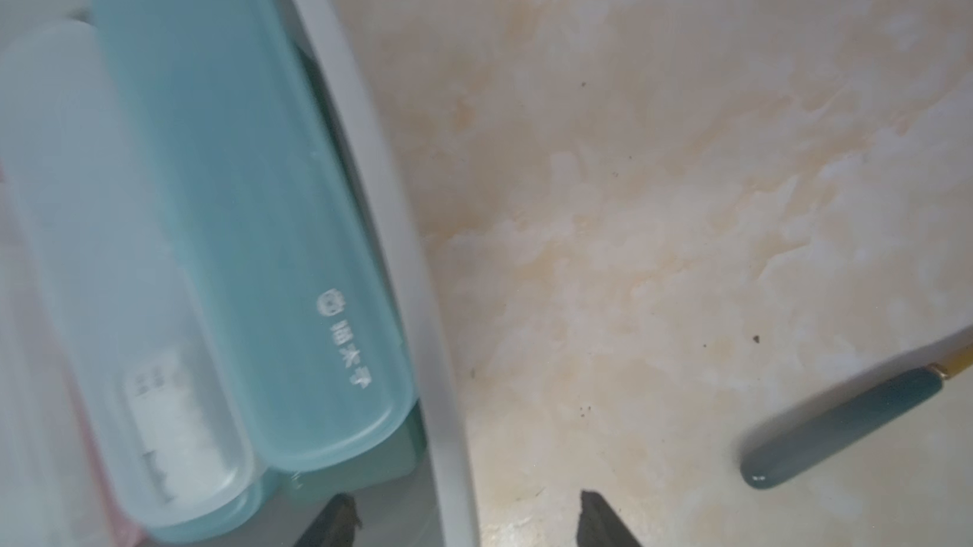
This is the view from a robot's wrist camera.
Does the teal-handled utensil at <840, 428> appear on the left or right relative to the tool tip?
right
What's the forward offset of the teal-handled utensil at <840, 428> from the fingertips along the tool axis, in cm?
6.5
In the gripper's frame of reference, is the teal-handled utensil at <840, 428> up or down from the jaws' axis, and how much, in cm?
4.8 down
